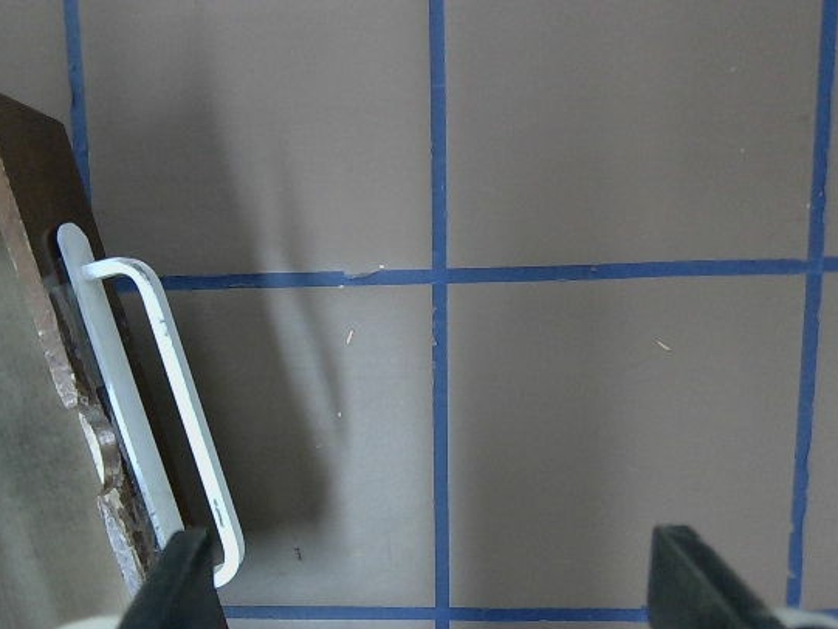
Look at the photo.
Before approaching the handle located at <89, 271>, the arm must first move 157 mm to the left and 44 mm up.
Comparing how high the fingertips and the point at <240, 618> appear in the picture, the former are higher.
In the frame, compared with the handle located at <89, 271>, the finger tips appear lower.
